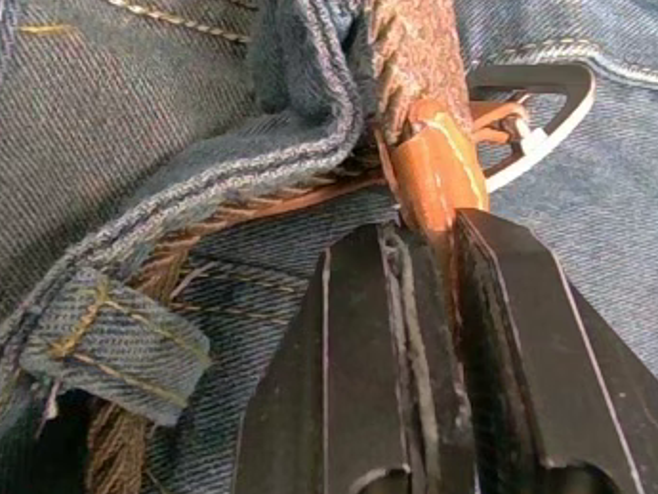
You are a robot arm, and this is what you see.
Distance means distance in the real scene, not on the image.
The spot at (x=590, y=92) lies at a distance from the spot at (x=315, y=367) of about 0.094 meters.
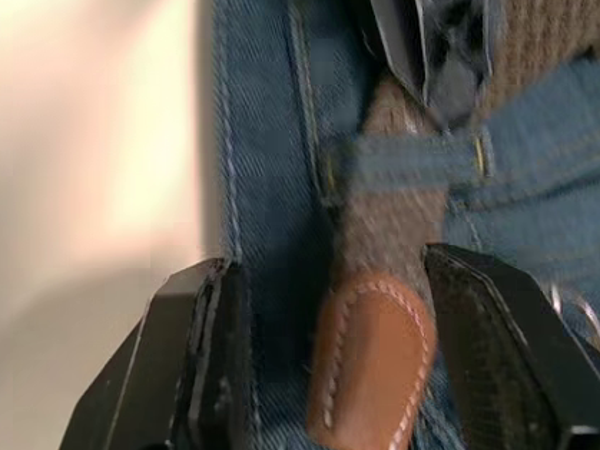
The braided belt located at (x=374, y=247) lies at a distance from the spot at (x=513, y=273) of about 0.034 meters.
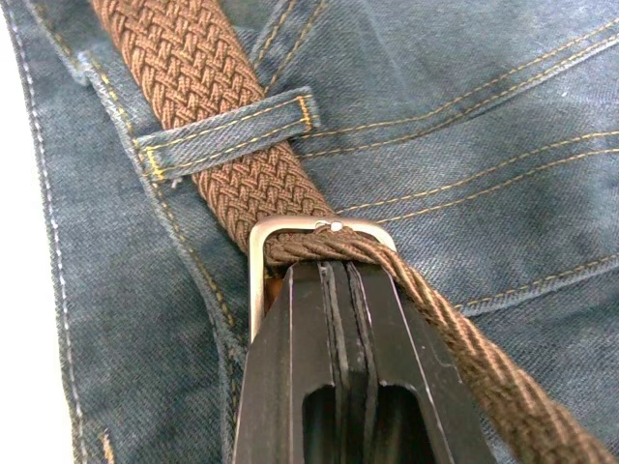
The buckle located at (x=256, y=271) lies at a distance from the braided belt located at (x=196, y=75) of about 0.061 meters.
